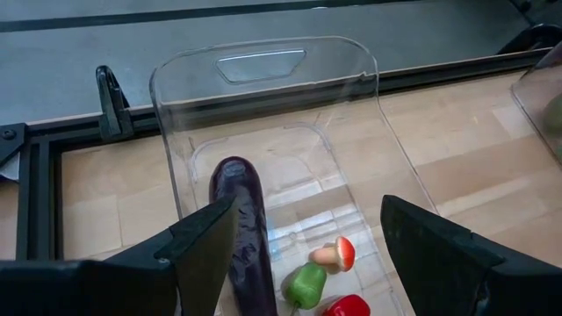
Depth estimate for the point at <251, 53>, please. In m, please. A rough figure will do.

0.23 m.

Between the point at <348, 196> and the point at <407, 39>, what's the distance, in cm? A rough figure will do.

177 cm.

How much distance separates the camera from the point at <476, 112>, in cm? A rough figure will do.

38 cm.

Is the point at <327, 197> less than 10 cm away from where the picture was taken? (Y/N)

N.

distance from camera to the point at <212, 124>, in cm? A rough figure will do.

30 cm.

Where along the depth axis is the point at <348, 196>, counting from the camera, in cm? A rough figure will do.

29 cm.

